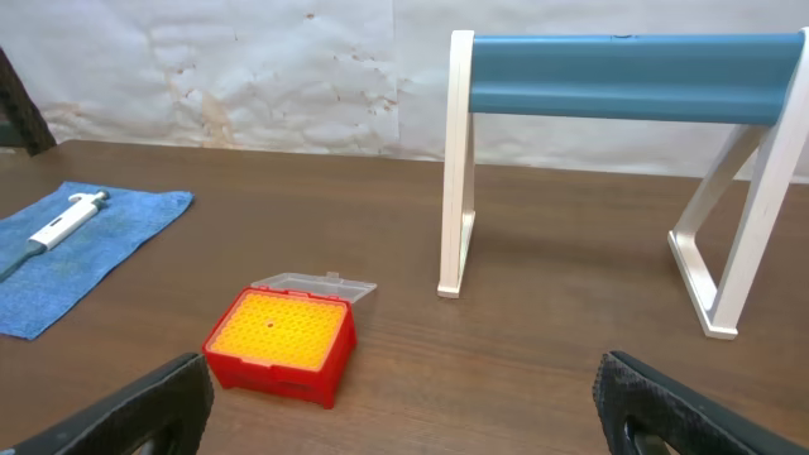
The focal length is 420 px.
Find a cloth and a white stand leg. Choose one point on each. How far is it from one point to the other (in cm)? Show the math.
Cloth: at (60, 273), depth ≈ 57.6 cm
White stand leg: at (459, 152), depth ≈ 42.3 cm
Offset in the image plane ≈ 55.6 cm
Depth offset = 57.6 − 42.3 = 15.3 cm
Straight-line distance = √(offset in the image plane² + depth offset²) = √(55.6² + 15.3²) = 57.7 cm
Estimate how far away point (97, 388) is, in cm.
42.5
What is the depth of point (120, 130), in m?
0.94
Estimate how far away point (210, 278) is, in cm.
55.2
